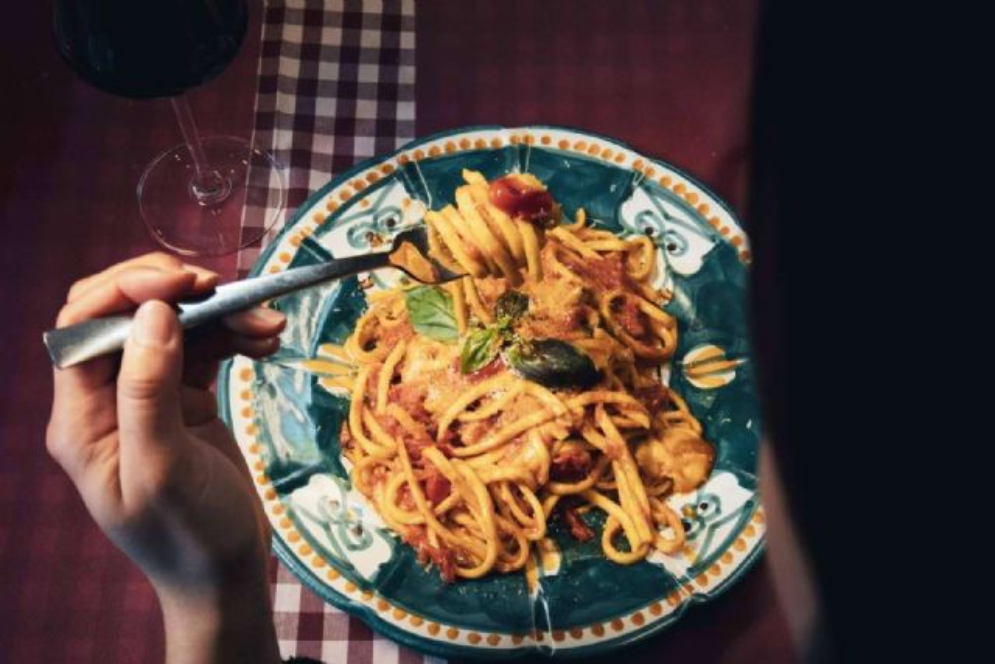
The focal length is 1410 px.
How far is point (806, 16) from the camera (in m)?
0.32
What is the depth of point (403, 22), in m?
0.85
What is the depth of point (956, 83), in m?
0.31
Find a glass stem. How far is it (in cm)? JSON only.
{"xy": [202, 170], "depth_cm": 78.0}
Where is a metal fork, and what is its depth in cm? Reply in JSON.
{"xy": [237, 300], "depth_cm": 56.5}
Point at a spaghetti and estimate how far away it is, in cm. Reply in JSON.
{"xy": [512, 420], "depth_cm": 68.7}
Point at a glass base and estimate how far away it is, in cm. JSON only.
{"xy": [210, 196], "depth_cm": 78.6}
